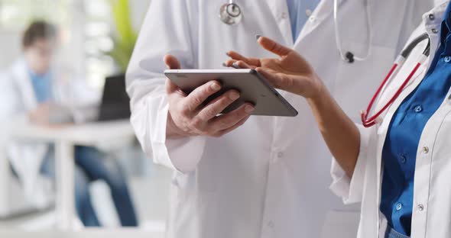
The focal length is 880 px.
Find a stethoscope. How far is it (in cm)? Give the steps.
Location: (391, 75)
Edge pixels: (364, 126), (427, 34)
Apparent span = √((427 − 364)² + (126 − 34)²) = 112 px
Physical span ≈ 18.6 cm
Depth = focal length × physical span / apparent span = 880 × 18.6 / 112 = 146.1 cm
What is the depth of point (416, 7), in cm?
162.1
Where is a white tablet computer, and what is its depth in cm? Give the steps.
Location: (239, 83)
Edge pixels: (164, 71), (296, 110)
Apparent span = √((296 − 164)² + (110 − 71)²) = 138 px
Physical span ≈ 20.7 cm
Depth = focal length × physical span / apparent span = 880 × 20.7 / 138 = 132.0 cm
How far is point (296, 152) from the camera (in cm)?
157.9
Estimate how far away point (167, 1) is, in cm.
161.6
